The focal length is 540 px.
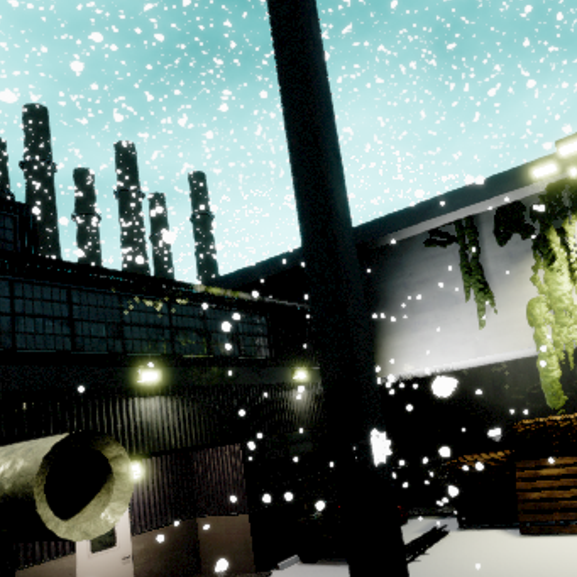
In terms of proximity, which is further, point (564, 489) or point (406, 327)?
point (406, 327)

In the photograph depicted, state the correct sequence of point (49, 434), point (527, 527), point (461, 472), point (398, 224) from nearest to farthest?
point (49, 434)
point (527, 527)
point (461, 472)
point (398, 224)

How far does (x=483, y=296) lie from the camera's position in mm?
18118

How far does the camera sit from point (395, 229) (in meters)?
19.6

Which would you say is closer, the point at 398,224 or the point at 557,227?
the point at 557,227

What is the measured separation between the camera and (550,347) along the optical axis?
16571 mm

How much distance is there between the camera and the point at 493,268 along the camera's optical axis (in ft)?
59.6

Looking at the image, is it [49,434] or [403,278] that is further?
[403,278]

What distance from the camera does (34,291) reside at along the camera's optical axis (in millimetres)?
11594

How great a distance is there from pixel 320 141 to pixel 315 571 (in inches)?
529

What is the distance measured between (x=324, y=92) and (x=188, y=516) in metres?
14.9

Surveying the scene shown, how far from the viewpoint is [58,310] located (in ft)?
39.0

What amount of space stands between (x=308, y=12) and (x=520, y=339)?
16.7 meters

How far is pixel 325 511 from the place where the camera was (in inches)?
565

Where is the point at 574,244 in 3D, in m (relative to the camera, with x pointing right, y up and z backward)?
(9.16, 1.39, -16.61)

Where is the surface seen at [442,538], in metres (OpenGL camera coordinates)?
(4.36, -7.03, -14.35)

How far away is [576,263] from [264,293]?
1284 centimetres

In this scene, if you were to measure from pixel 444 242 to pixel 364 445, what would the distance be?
59.7ft

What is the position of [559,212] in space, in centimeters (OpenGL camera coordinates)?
(861, 238, -1660)

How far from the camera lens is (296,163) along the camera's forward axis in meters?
2.49

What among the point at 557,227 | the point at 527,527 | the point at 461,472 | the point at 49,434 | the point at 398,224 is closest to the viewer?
the point at 49,434

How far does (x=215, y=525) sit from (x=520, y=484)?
847 centimetres

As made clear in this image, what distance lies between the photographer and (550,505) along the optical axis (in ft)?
42.8
